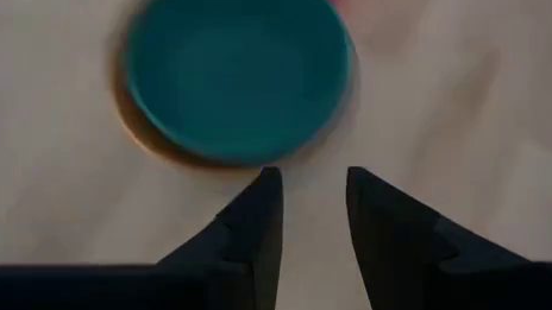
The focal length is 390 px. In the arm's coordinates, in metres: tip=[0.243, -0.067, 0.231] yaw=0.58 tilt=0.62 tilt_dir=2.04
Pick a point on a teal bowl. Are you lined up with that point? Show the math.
Teal bowl: at (238, 54)
Going straight down, the gripper lands at: (274, 212)
Gap right in the picture ≈ -0.033 m
Gap up in the picture ≈ 0.122 m
Picture right, in the arm's axes = (cos(yaw), sin(yaw)) = (cos(0.58), sin(0.58)) = (0.836, 0.548)
Picture up, in the arm's axes = (-sin(yaw), cos(yaw)) = (-0.548, 0.836)
Move = gap right × picture right + gap up × picture up = -0.033 × (0.836, 0.548) + 0.122 × (-0.548, 0.836) = (-0.094, 0.084) m
New position = tip + move = (0.243, -0.067) + (-0.094, 0.084) = (0.149, 0.017) m
Distance to move = √((-0.094)² + 0.084²) = 0.126 m
Lined up (within 0.02 m)? 0.126 ≥ 0.02, so no
